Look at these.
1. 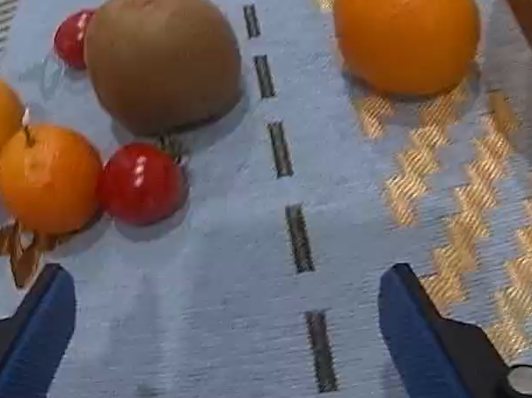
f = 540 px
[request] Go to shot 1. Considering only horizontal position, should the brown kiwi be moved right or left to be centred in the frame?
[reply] right
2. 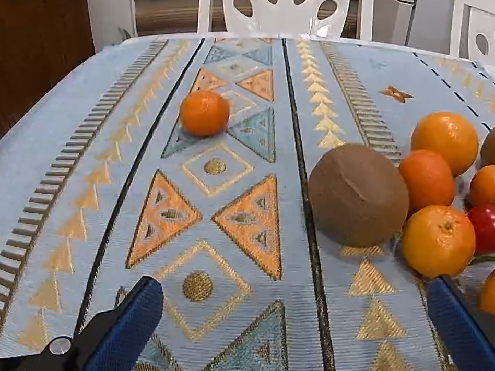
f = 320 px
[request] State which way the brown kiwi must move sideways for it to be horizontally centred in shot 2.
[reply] left
